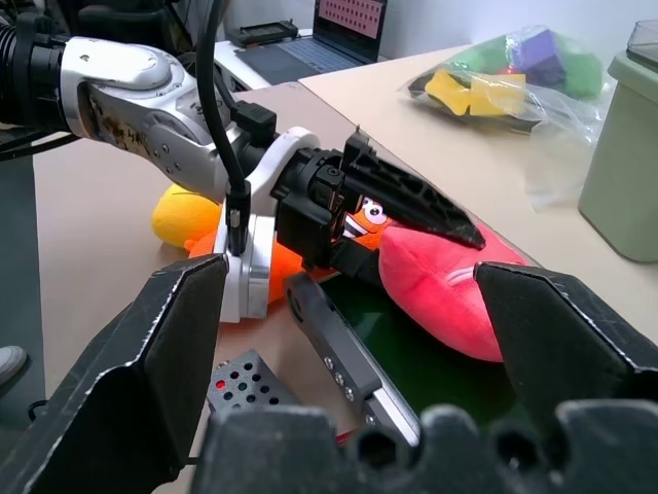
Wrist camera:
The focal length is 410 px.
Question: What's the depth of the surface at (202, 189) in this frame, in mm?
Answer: 246

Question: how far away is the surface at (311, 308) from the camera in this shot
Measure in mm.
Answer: 251

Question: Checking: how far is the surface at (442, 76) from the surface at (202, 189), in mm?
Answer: 419

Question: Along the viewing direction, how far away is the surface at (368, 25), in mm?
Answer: 977

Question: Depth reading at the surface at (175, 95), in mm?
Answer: 231

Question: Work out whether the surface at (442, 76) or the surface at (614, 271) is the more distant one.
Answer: surface at (442, 76)

